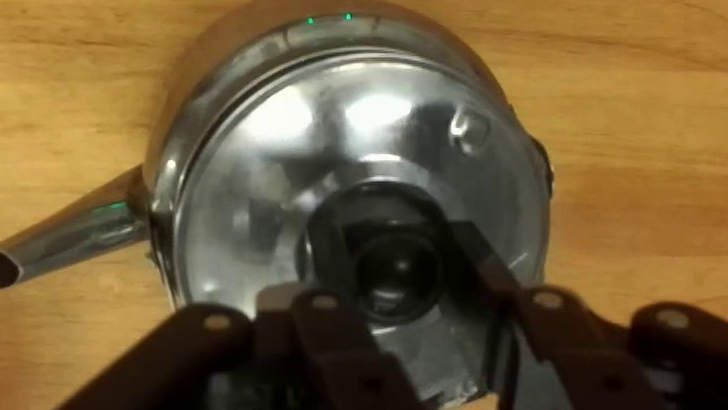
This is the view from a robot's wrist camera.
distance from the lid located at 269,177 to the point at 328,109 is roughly 0.8 inches
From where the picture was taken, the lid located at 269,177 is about 6.5 inches away.
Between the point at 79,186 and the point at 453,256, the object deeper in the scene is the point at 79,186.
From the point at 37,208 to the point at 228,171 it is 5.0 inches.
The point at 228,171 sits 6.4 inches from the camera.
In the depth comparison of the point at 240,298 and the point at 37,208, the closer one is the point at 240,298.
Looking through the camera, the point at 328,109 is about 6.4 inches away.
